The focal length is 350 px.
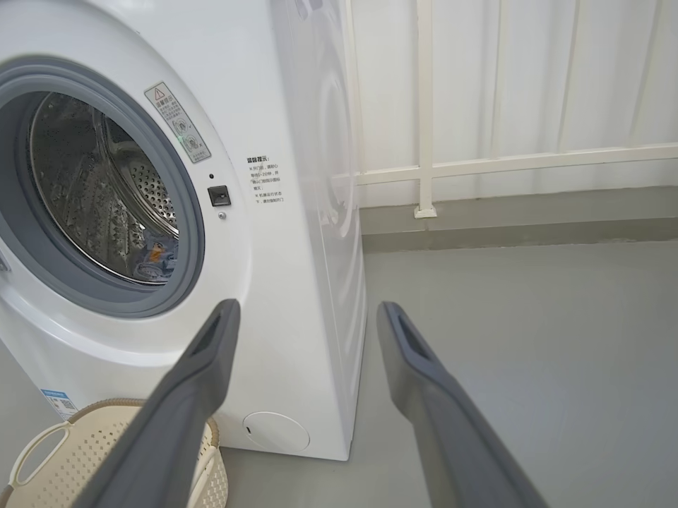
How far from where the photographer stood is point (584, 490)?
495 millimetres

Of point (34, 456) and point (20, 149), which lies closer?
point (20, 149)

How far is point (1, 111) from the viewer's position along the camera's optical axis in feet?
1.157

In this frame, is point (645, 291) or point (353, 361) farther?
point (645, 291)

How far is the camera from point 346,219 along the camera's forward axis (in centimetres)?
57.2

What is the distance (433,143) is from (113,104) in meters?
0.958

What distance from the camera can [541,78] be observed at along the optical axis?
3.314 feet

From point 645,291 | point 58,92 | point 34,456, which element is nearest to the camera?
point 58,92

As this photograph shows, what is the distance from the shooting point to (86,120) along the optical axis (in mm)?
628

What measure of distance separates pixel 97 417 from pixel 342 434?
16.32 inches

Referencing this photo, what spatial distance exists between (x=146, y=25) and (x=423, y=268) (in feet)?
3.001

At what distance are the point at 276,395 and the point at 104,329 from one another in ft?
0.952

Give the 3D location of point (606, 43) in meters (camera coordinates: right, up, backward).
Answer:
(0.705, 0.557, -0.956)

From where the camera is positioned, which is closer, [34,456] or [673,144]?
[34,456]

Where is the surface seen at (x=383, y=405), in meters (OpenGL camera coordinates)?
(0.081, -0.280, -0.652)

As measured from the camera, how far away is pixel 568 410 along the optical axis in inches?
23.91

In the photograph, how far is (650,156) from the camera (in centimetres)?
105.7

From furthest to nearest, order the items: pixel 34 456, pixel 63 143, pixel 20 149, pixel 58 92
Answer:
pixel 34 456 → pixel 63 143 → pixel 20 149 → pixel 58 92

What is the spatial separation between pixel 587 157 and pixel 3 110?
132.9 cm

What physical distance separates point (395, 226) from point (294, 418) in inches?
30.29

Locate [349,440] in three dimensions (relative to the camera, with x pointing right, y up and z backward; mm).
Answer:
(18, -298, -556)

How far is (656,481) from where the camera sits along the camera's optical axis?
0.492 metres

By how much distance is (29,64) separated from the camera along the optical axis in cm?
31.6
